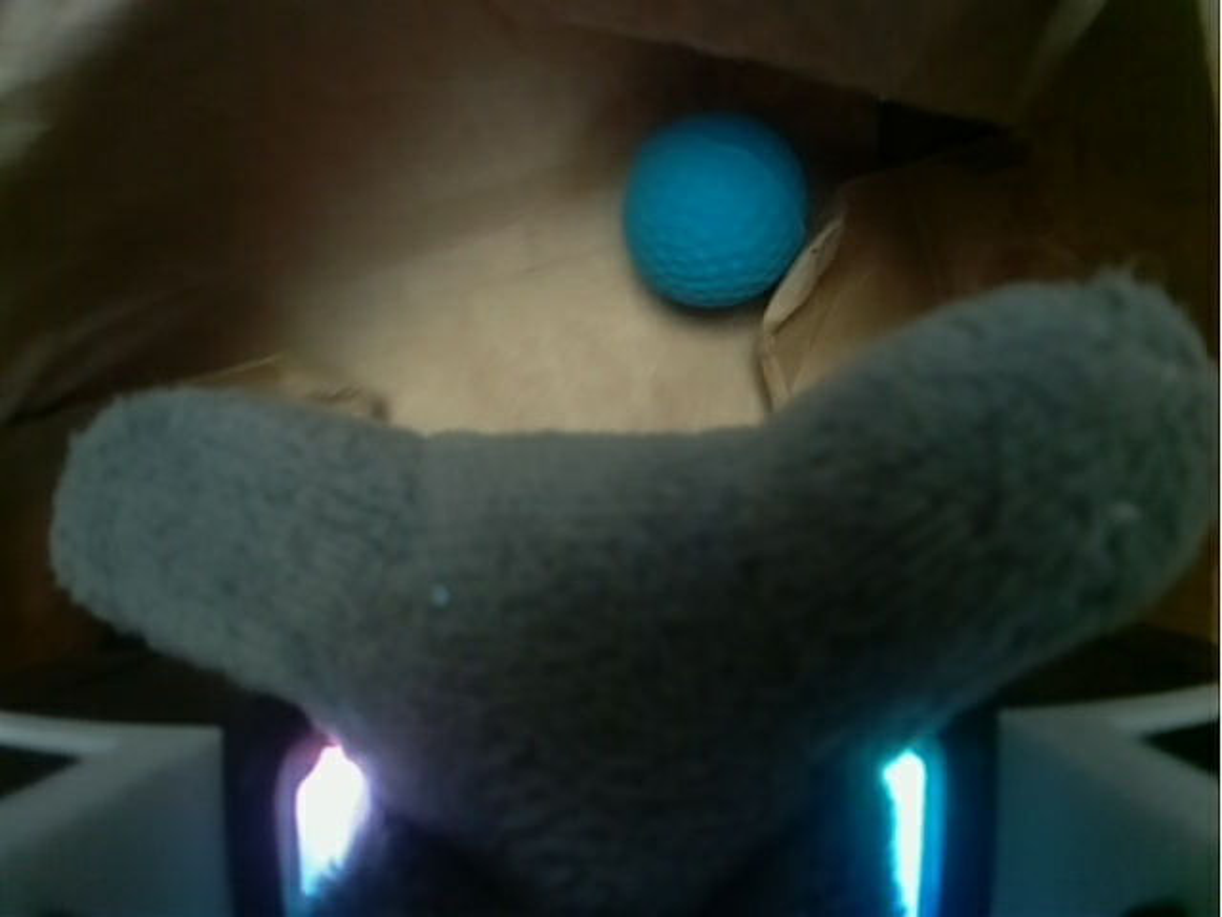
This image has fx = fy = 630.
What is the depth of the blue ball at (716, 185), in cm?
13.4
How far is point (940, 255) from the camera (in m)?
0.149
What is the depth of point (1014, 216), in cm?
13.6
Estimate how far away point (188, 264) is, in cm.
14.4
